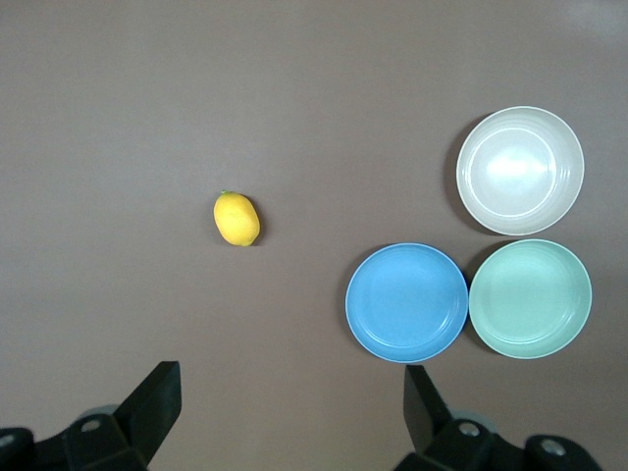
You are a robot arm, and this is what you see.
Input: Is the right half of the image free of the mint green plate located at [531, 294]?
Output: no
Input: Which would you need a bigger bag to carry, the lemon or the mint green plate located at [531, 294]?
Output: the mint green plate
